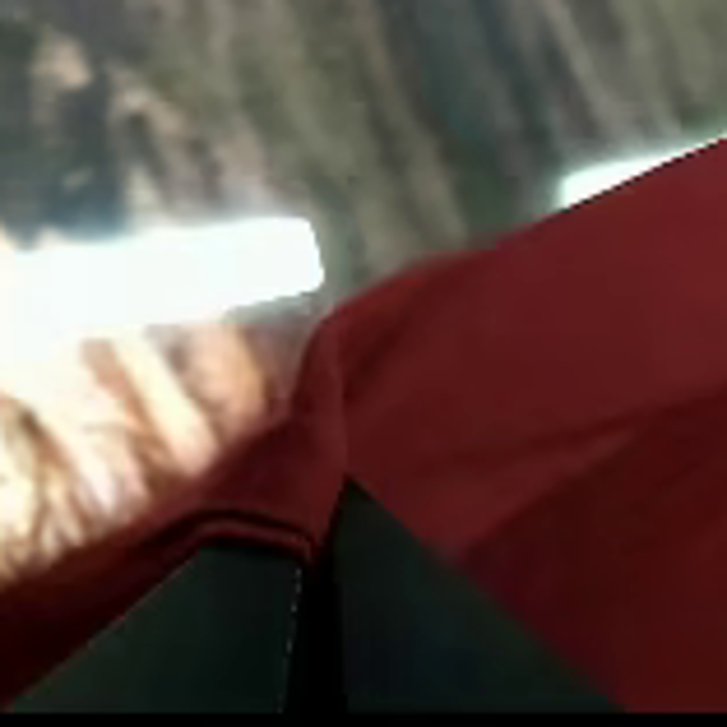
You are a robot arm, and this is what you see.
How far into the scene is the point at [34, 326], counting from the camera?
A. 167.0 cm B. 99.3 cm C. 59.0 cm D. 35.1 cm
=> D. 35.1 cm
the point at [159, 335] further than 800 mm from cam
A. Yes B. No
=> B. No
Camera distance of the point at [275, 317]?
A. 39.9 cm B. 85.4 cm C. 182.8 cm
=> A. 39.9 cm
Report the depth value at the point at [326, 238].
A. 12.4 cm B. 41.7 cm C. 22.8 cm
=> B. 41.7 cm
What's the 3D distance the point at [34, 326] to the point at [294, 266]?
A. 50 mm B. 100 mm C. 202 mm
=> B. 100 mm
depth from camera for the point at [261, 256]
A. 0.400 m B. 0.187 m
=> A. 0.400 m
